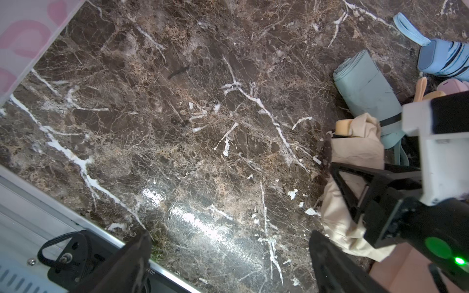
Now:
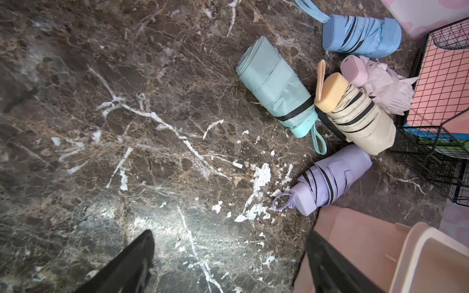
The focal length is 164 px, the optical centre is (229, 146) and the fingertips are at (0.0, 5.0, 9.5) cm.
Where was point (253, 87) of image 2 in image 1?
[347, 93]
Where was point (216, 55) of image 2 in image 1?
[316, 61]
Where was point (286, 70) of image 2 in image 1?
[382, 82]
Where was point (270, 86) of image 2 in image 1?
[365, 94]
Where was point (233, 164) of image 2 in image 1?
[313, 159]
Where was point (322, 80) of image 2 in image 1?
[421, 97]
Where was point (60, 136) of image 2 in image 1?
[194, 103]
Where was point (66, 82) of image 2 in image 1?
[206, 65]
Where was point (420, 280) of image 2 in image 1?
out of view
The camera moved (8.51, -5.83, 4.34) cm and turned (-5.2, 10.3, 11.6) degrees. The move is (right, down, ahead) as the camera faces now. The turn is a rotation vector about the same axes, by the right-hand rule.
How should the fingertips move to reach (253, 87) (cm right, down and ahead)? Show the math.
Same point in image 1: (347, 93)
Lens distortion: small
Corrected for the turn = (347, 93) rotated by (5.2, -10.3, -11.6) degrees = (297, 64)
Shift in x = 297 - 253 = 44 px
Pixels from centre = 297 - 229 = 68 px
Depth = (focal length * move right - pixels from centre * move ahead) / shift = (164 * 8.51 - 68 * 4.34) / 44 = (1395.64 - 295.12) / 44 = 1100.52 / 44 = 25.0 cm
Right of the camera ~ 3.7 cm
Down from the camera ~ -8.4 cm
Offset = (right, down, depth) - fingertips = (3.7, -8.4, 25.0) - (0.0, 5.0, 9.5) = (3.7, -13.4, 15.5) cm
Between the fingers? no
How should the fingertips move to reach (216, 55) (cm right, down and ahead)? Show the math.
Same point in image 1: (316, 61)
Lens distortion: small
Corrected for the turn = (316, 61) rotated by (5.2, -10.3, -11.6) degrees = (265, 35)
Shift in x = 265 - 216 = 49 px
Pixels from centre = 265 - 229 = 36 px
Depth = (focal length * move right - pixels from centre * move ahead) / shift = (164 * 8.51 - 36 * 4.34) / 49 = (1395.64 - 156.24) / 49 = 1239.4 / 49 = 25.3 cm
Right of the camera ~ -1.9 cm
Down from the camera ~ -13.1 cm
Offset = (right, down, depth) - fingertips = (-1.9, -13.1, 25.3) - (0.0, 5.0, 9.5) = (-1.9, -18.1, 15.8) cm
Between the fingers? no
